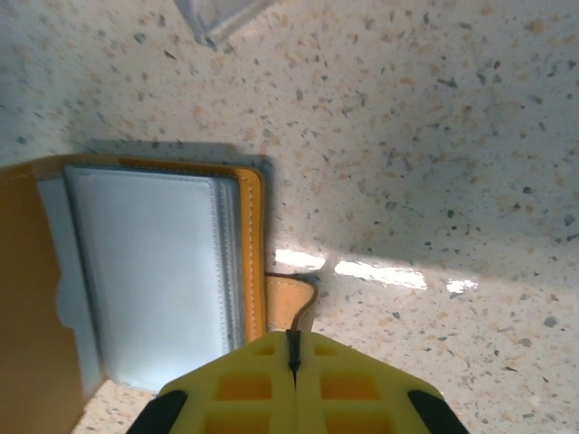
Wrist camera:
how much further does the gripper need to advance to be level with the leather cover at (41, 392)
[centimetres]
1.5 centimeters.
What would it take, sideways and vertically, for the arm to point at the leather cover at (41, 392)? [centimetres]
9.0 centimeters to the left and 3.7 centimeters down.
